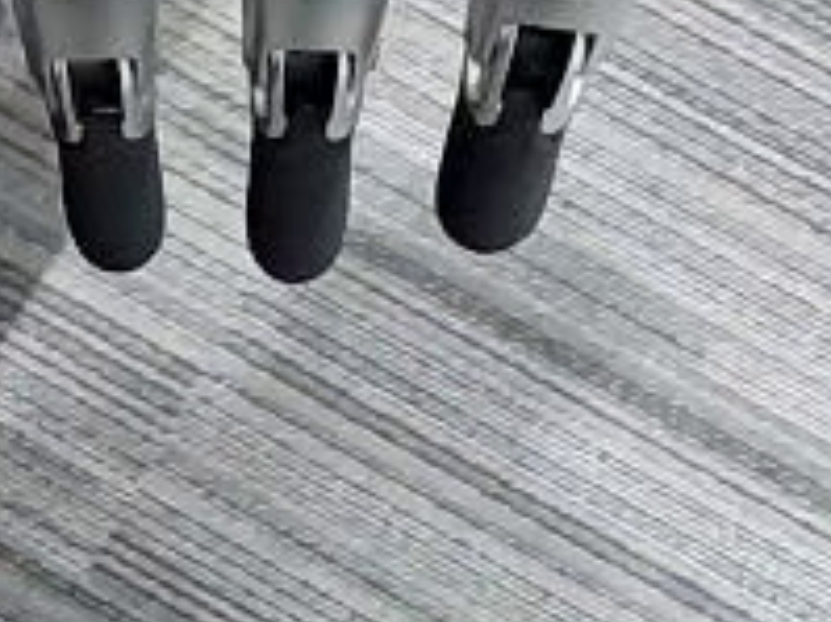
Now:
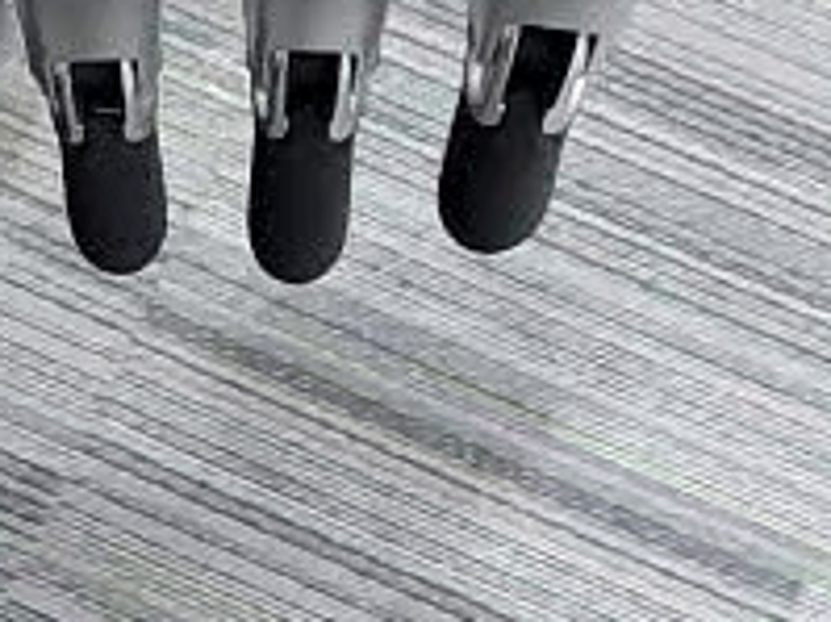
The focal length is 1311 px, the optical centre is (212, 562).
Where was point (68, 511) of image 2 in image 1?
[204, 406]
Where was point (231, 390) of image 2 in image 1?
[379, 298]
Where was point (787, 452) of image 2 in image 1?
out of view
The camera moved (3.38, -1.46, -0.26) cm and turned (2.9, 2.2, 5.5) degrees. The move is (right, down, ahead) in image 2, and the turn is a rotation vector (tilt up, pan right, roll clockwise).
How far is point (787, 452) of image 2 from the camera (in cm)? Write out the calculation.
In image 1: out of view, so can't triangulate
Depth by eye ~ 60.2 cm
